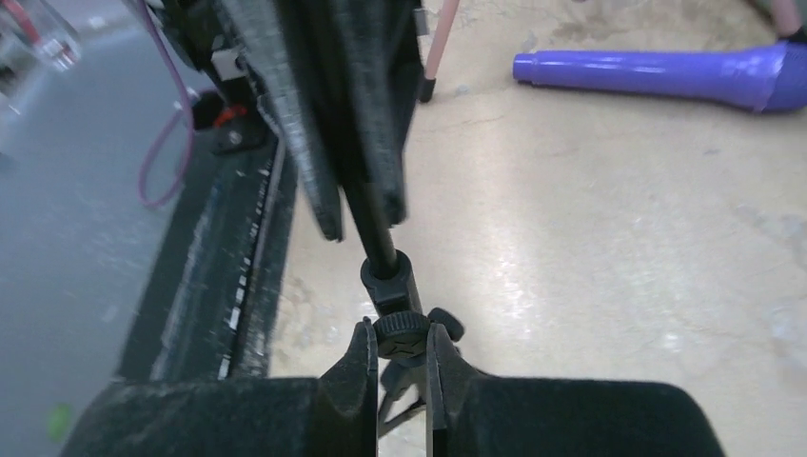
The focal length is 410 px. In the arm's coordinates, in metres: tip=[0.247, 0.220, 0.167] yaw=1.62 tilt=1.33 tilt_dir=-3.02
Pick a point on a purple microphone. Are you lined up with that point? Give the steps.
Purple microphone: pixel (752, 78)
Spot straight below the gripper: (404, 335)
Offset right in the image ≈ 0.240 m
Offset up in the image ≈ 0.212 m
Image right, in the arm's axes = (cos(yaw), sin(yaw)) = (cos(1.62), sin(1.62)) = (-0.049, 0.999)
Image up, in the arm's axes = (-sin(yaw), cos(yaw)) = (-0.999, -0.049)
Move = offset right × image right + offset up × image up = 0.240 × (-0.049, 0.999) + 0.212 × (-0.999, -0.049) = (-0.224, 0.229) m
New position = tip + move = (0.247, 0.220) + (-0.224, 0.229) = (0.023, 0.449) m
Length of the move = √((-0.224)² + 0.229²) = 0.320 m
Lined up (within 0.02 m)? 0.320 ≥ 0.02, so no
